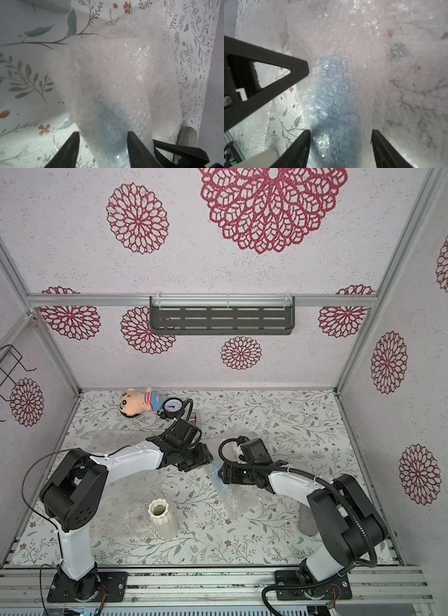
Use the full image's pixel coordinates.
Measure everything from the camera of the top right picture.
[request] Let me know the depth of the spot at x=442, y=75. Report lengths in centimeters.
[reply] 8.7 cm
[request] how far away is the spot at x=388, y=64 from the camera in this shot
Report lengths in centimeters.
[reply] 11.3 cm
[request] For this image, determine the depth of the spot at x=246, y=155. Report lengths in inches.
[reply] 13.0 in
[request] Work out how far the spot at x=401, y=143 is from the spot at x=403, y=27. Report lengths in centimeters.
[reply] 12.7 cm
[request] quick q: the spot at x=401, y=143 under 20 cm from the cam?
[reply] Yes
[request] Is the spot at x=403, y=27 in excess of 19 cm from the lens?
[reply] No
